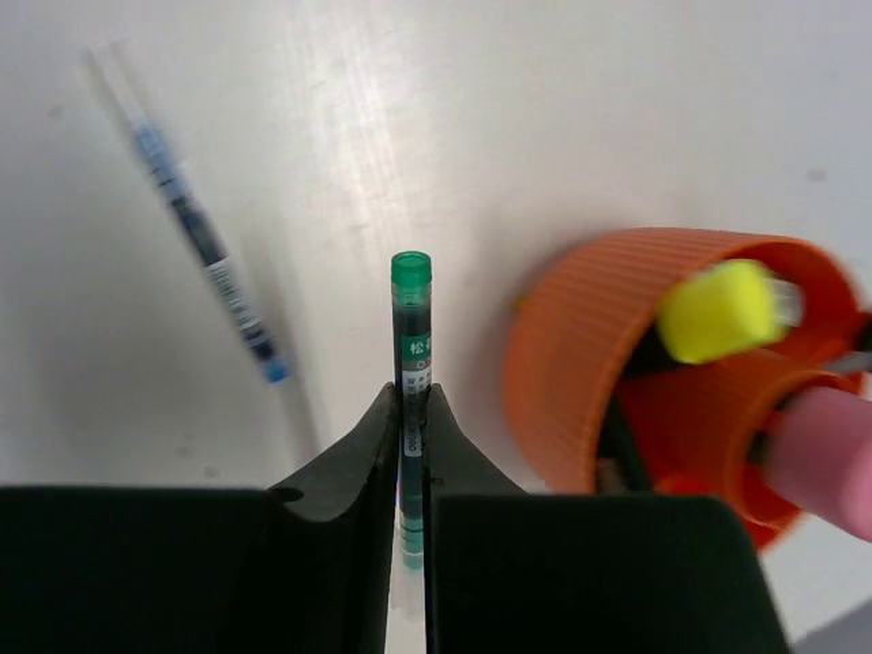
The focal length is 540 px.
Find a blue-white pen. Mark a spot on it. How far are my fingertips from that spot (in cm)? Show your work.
Where the fingertips would meet: at (413, 394), depth ≈ 14.9 cm
Blue-white pen: at (111, 68), depth ≈ 19.1 cm
Ahead = object depth − fingertip depth = 19.1 − 14.9 = 4.2 cm
Right of the fingertips ≈ -11.2 cm
Down from the fingertips ≈ -11.3 cm
Straight-line distance = √(ahead² + right² + down²) = √(4.2² + (-11.2)² + (-11.3)²) = 16.5 cm
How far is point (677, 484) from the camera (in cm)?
21.1
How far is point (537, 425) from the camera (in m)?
0.224
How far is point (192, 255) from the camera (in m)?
0.217
